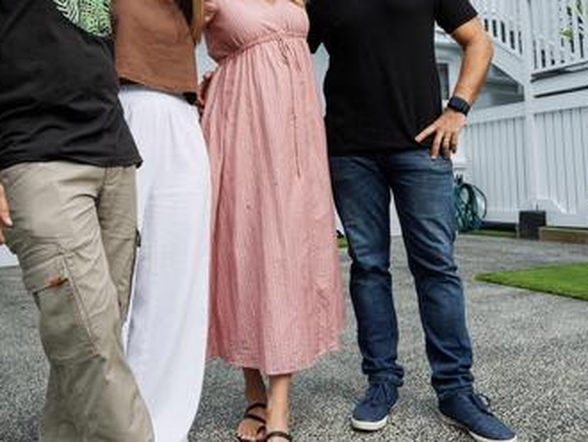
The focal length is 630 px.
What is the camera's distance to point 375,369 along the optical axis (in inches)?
89.4

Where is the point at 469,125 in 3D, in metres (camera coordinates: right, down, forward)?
(2.43, -1.38, 9.28)

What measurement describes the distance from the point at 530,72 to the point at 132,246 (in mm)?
8203

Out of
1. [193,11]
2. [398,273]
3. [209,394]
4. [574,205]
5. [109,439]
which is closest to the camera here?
[109,439]

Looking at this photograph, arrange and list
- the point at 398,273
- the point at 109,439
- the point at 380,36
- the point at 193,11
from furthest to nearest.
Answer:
1. the point at 398,273
2. the point at 380,36
3. the point at 193,11
4. the point at 109,439

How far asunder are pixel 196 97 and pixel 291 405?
1.20m

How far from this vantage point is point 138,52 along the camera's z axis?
1.67m

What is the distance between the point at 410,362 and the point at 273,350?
1.16 meters

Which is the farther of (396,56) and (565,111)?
(565,111)

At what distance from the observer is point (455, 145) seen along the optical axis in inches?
87.9

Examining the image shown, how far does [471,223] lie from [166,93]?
7.65m

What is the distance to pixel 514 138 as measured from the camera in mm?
8584

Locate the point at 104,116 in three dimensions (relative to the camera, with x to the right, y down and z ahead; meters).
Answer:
(-0.43, -0.24, 1.37)

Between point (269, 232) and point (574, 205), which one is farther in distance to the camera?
point (574, 205)

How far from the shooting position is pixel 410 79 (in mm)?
2168

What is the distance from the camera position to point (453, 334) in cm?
222

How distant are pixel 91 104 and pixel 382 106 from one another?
112 cm

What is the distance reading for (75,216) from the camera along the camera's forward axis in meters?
1.30

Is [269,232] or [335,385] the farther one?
[335,385]

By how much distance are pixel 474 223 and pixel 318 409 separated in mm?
6931

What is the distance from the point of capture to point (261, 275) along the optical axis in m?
1.98

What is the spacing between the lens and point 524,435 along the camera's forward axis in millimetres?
2169

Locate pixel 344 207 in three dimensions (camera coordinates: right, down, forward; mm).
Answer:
(166, -54, 2247)
